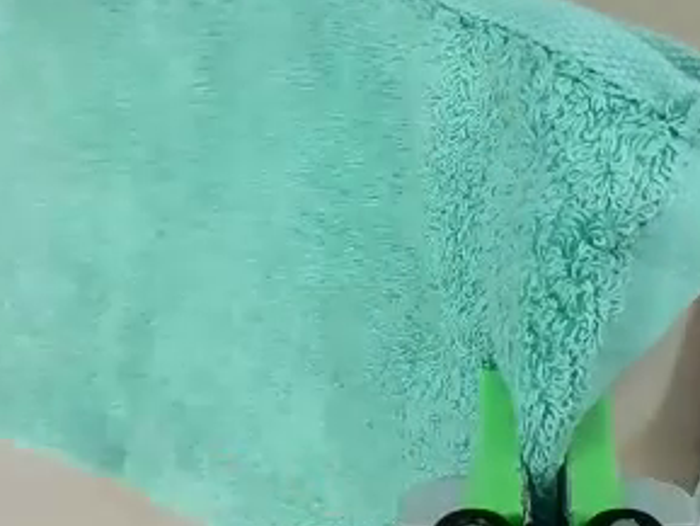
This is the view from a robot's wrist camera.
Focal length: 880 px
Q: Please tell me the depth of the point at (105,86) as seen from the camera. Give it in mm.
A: 229mm.
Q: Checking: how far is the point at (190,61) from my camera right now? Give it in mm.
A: 219mm.
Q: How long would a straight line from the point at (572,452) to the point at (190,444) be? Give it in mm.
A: 154mm.
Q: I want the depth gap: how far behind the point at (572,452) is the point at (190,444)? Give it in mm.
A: 131mm.
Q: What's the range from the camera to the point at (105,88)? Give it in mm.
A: 229mm.
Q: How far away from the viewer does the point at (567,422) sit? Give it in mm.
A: 123mm.
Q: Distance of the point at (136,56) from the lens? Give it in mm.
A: 225mm.
